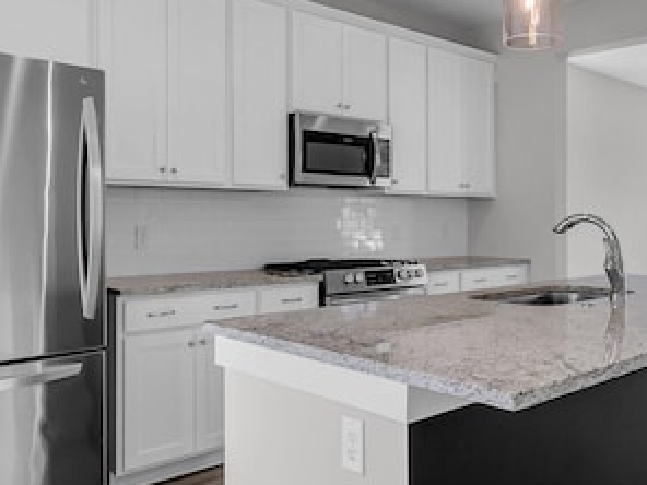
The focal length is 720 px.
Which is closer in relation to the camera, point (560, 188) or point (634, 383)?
point (634, 383)

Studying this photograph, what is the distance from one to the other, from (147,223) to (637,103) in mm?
4776

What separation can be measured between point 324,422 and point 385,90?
10.5 ft

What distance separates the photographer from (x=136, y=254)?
3.95 metres

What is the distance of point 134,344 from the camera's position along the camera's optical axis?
130 inches

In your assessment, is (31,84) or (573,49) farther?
(573,49)

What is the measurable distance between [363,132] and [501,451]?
2917 millimetres

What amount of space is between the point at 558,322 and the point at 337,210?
9.59ft

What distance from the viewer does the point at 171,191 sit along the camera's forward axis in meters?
4.06

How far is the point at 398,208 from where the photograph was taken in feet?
17.0

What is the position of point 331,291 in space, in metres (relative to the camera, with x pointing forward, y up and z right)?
(3.87, -0.26, 0.06)

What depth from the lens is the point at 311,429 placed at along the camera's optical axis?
1773 millimetres

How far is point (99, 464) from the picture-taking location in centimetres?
293

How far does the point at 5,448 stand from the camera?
2.70 metres

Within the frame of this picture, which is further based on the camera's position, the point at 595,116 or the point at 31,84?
the point at 595,116

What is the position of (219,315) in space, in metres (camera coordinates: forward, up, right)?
(3.59, -0.35, -0.48)

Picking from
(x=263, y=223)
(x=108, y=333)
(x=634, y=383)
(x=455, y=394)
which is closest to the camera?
(x=455, y=394)

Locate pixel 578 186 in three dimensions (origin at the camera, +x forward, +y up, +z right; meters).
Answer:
(5.36, 0.43, 1.98)

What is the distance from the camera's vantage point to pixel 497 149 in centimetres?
544

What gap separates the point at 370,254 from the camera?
4.99m

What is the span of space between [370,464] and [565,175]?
3.99 m

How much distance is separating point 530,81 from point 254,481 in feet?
13.5

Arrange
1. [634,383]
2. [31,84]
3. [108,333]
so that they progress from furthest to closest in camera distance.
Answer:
1. [108,333]
2. [31,84]
3. [634,383]
